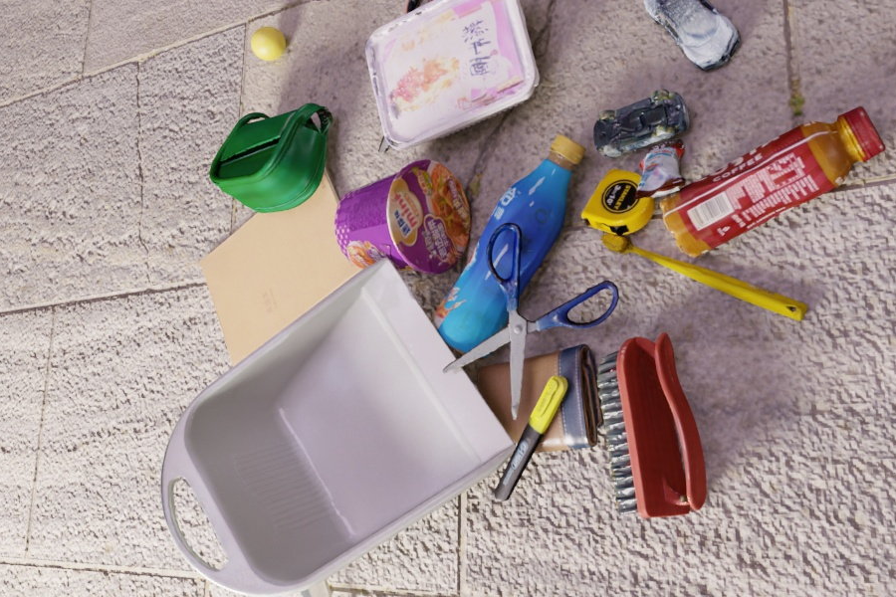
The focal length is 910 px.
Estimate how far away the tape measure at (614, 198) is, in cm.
81.1
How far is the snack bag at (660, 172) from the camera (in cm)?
77.5
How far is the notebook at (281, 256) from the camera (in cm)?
103.1
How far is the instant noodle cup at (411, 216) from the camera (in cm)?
89.9
